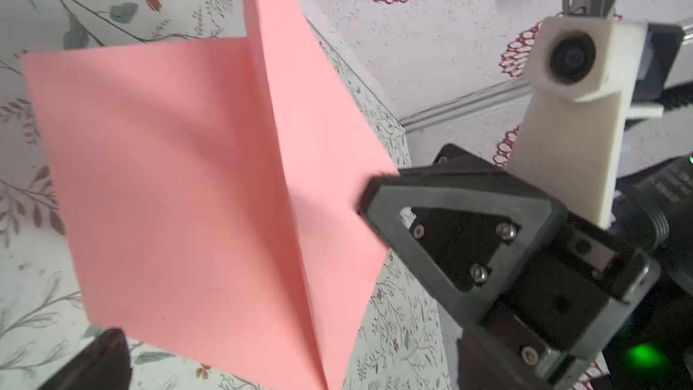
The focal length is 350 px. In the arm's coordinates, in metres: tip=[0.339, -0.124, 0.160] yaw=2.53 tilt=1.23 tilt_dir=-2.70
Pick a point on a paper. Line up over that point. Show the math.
Paper: at (224, 272)
Where the gripper would land: (40, 351)
Offset right in the picture ≈ 0.014 m
Offset up in the picture ≈ 0.025 m
Picture right, in the arm's axes = (cos(yaw), sin(yaw)) = (cos(2.53), sin(2.53)) = (-0.819, 0.574)
Picture up, in the arm's axes = (-sin(yaw), cos(yaw)) = (-0.574, -0.819)
Move = offset right × picture right + offset up × picture up = 0.014 × (-0.819, 0.574) + 0.025 × (-0.574, -0.819) = (-0.026, -0.012) m
Goal = tip + move = (0.339, -0.124) + (-0.026, -0.012) = (0.313, -0.136) m
Distance to move = √((-0.026)² + (-0.012)²) = 0.029 m
Lined up to begin with (within 0.02 m)? 0.029 ≥ 0.02, so no
